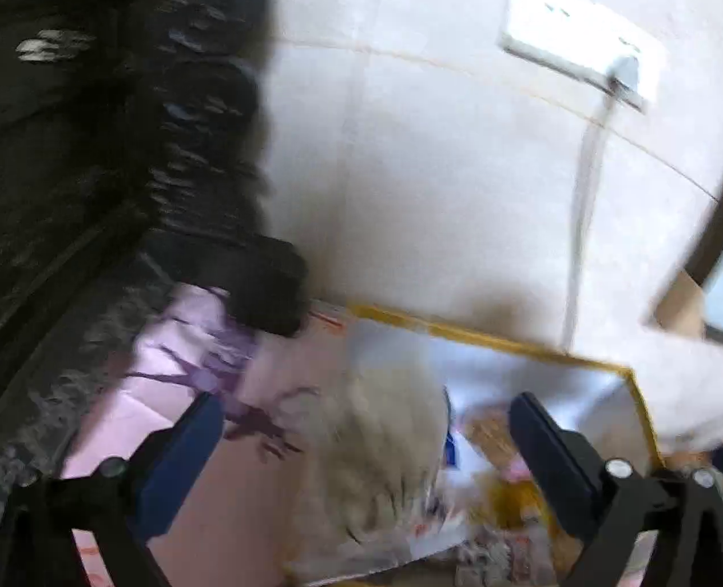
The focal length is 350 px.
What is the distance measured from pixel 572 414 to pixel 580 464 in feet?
1.222

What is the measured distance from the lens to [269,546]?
9.41 inches

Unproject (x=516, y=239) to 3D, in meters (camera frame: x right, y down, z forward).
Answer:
(0.181, -0.064, 0.381)

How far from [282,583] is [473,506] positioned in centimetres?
19.0

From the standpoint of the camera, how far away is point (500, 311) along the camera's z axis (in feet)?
1.478

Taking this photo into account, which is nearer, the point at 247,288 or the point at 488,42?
the point at 488,42

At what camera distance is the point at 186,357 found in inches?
14.54

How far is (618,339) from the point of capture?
43.7cm

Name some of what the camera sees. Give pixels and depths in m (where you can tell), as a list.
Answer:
- yellow box (484,341): 0.313 m
- white bun packet (381,455)

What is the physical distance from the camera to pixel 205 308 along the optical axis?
43.1 centimetres

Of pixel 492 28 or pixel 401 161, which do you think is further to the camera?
pixel 401 161

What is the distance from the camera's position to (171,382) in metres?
0.343

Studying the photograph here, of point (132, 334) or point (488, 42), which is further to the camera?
point (132, 334)

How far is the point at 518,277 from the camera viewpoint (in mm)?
411

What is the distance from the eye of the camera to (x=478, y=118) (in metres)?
0.307

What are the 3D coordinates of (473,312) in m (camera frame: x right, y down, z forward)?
(0.151, 0.025, 0.460)

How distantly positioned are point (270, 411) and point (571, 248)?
1.288 feet

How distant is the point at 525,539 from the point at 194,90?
0.488m
